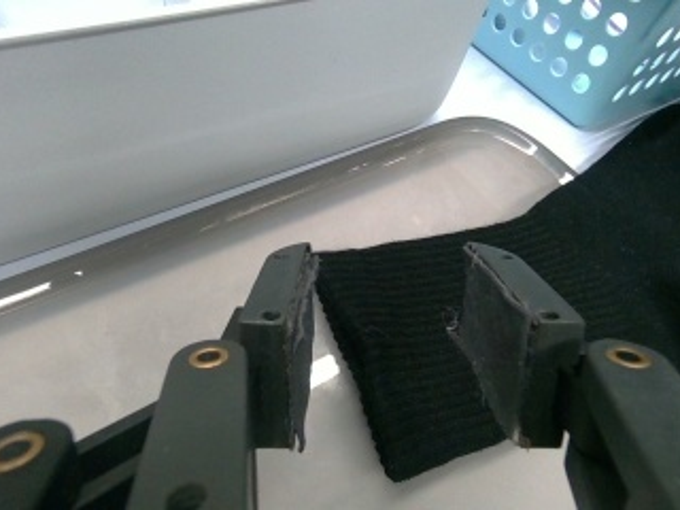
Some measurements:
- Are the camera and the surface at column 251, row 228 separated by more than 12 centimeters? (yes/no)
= Yes.
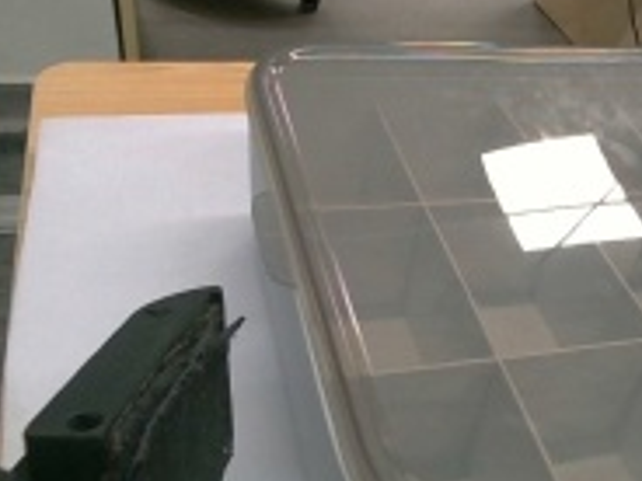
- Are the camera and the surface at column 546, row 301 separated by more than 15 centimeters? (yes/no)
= Yes.
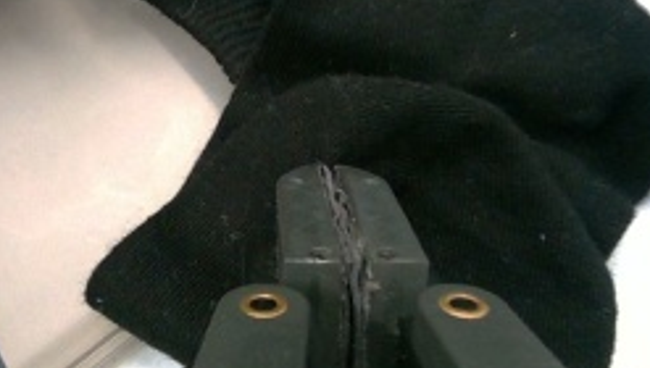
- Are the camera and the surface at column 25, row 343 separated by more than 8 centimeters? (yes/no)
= Yes.
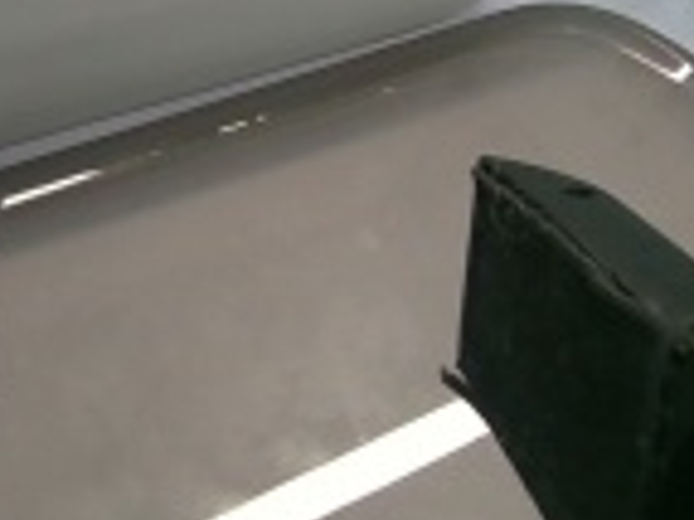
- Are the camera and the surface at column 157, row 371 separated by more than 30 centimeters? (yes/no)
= No.
